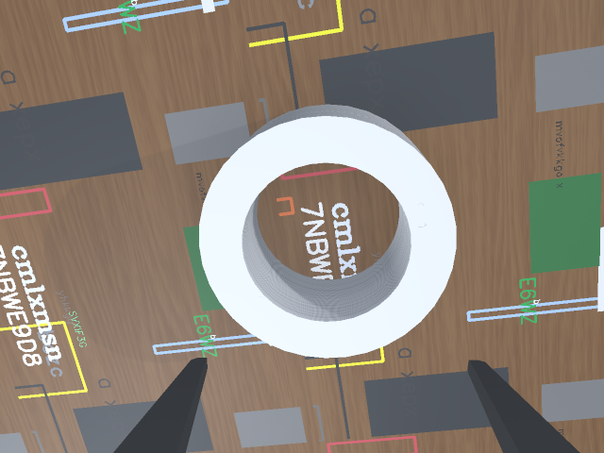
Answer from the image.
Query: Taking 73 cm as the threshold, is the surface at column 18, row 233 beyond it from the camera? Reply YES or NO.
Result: NO.
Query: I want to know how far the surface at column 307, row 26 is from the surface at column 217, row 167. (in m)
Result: Approx. 0.08 m.
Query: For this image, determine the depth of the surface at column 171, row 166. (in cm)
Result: Approx. 28 cm.
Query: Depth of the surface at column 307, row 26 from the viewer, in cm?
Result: Approx. 25 cm.
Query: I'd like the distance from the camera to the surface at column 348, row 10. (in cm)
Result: Approx. 25 cm.
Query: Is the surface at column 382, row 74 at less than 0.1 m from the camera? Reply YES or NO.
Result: NO.
